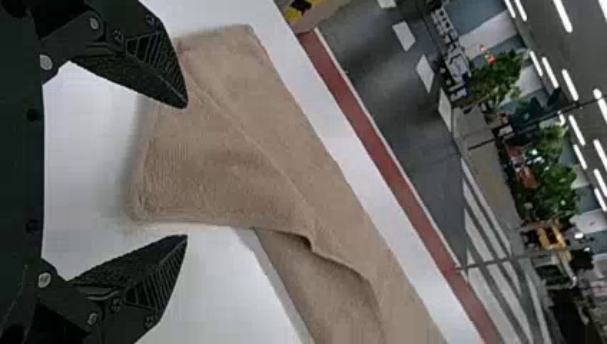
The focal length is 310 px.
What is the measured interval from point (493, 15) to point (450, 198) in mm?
9953

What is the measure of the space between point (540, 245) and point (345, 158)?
811.5 cm

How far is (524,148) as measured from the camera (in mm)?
10048

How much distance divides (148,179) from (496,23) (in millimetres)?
13599

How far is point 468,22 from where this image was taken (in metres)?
11.163

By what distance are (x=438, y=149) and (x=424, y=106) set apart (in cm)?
84.6

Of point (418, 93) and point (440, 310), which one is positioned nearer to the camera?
point (440, 310)

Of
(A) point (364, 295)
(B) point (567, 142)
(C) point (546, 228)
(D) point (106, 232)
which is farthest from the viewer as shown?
(B) point (567, 142)

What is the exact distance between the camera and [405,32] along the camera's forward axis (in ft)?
22.479

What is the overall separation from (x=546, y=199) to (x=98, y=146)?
431.07 inches

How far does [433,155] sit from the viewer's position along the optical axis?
4433 mm

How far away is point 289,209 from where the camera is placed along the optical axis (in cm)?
34.0

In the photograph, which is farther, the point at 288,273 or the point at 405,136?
the point at 405,136

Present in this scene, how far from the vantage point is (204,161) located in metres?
0.281

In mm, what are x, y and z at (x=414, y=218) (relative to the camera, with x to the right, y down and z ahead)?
(1066, 460, 2981)

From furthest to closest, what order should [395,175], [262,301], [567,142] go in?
[567,142] → [395,175] → [262,301]

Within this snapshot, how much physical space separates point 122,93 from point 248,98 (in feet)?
0.476

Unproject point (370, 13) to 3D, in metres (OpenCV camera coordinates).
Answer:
(1.066, -2.524, 4.952)

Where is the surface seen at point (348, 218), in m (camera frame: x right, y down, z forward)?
(0.061, 0.065, 0.425)

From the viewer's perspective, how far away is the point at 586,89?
23.146 feet

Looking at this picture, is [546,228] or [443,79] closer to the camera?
[546,228]

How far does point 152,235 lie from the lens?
0.729 ft

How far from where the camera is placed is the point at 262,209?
0.310m
